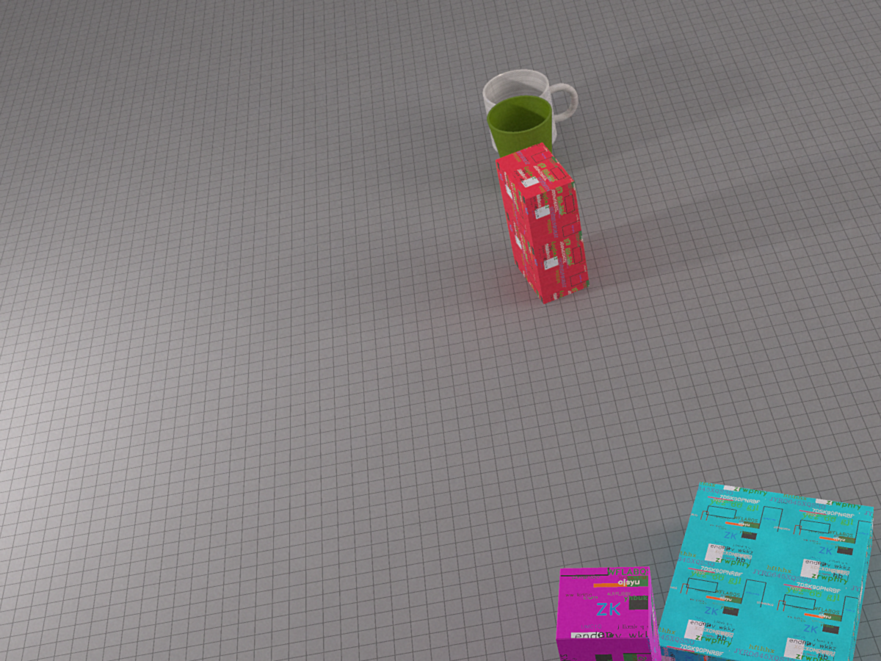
Operator: 2.8 m — is the box near [543, 222] closer than that to the camera? Return JSON.
Robot: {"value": true}
Operator: Now determine: the point at [658, 604] or the point at [553, 178], which is farther from the camera? Return JSON.
Robot: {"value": "point at [553, 178]"}
Operator: Find which of the point at [708, 297] and the point at [747, 571] lies farther from the camera. Return JSON.
Robot: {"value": "point at [708, 297]"}
Operator: What is the distance between the camera and the point at [749, 547] (meters)? Return JSON.
Robot: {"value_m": 1.26}
Operator: Find the depth of the point at [834, 569]. Answer in meters. Return JSON.
Robot: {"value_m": 1.22}
Operator: Work out how far the point at [404, 632] is from the camera's viewpoint. Answer in meters. Return JSON.
Robot: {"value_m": 1.33}
